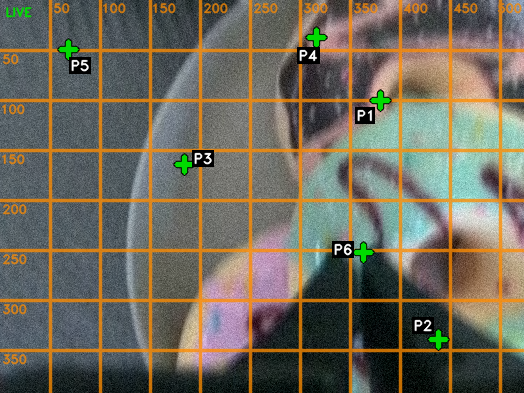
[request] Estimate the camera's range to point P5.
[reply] It's roughly 153 millimeters from the lens.
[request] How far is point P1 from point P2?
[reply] It comes to 80 millimeters.
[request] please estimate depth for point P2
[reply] Around 64 millimeters.
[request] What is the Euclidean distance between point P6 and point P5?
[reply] ~112 millimeters
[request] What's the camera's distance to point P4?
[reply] The depth is 126 millimeters.
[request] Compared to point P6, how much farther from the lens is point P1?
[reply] Around 22 millimeters, I think.
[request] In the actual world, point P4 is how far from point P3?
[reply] About 52 millimeters.
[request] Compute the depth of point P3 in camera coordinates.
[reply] Looks like 142 millimeters.
